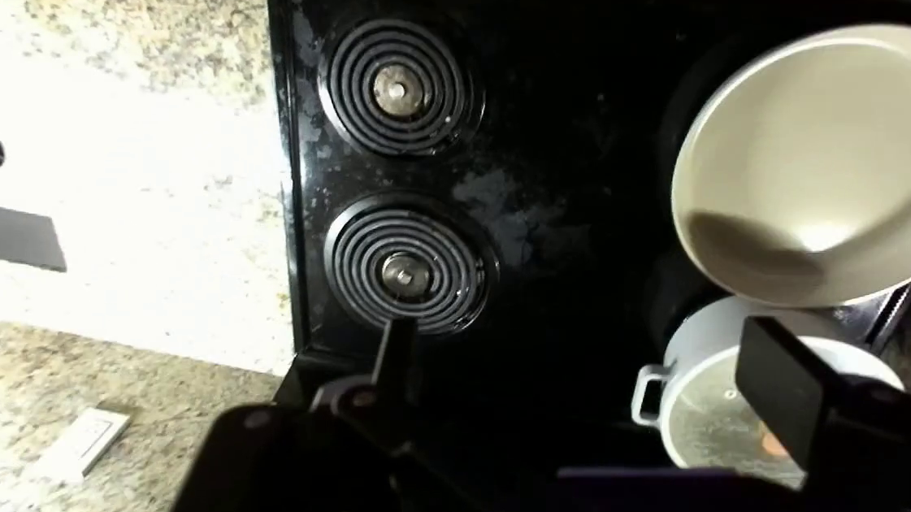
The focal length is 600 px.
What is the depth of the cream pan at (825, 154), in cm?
61.5
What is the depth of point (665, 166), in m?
0.643
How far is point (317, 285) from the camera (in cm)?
80.2
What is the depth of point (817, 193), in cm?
63.6
